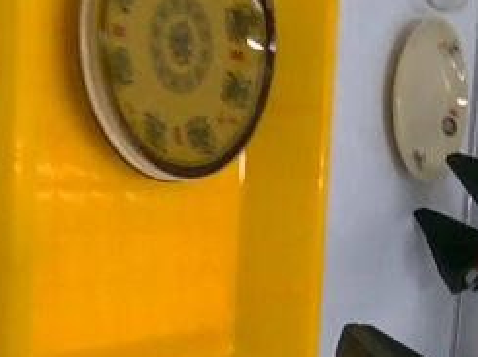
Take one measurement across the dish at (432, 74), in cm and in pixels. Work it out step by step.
Real span ≈ 14.8 cm
Opposite edges: (430, 20), (430, 181)
Span in the image = 181 − 20 = 161 px
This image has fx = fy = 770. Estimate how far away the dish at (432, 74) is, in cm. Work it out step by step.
Distance = focal length × real span ÷ span in the image = 770 × 14.8 ÷ 161 = 70.8 cm
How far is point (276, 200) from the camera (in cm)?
50.0
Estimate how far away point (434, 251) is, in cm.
71.2
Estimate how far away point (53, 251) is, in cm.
40.5
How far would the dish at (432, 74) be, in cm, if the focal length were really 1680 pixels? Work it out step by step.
Distance = focal length × real span ÷ span in the image = 1680 × 14.8 ÷ 161 = 154.4 cm
